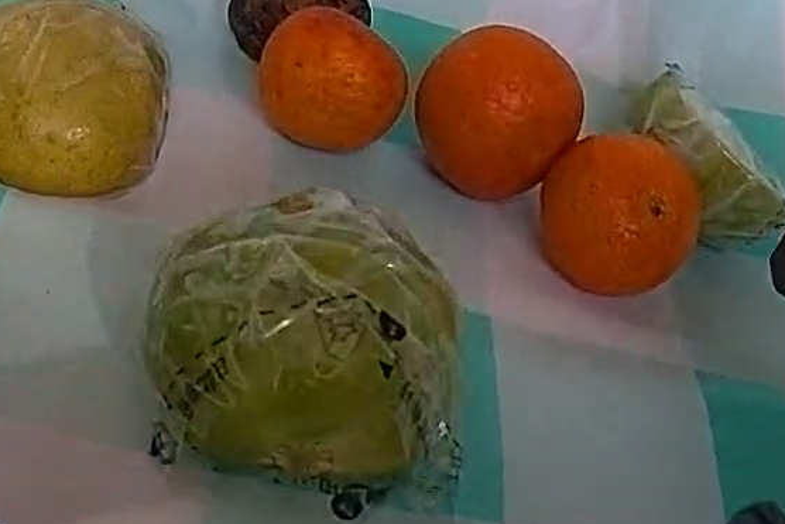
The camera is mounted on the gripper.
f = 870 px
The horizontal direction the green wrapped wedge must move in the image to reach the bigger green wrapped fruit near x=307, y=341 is left.
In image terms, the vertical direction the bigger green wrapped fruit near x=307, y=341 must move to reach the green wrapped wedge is up.
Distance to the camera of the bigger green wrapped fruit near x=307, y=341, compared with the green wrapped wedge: closer.
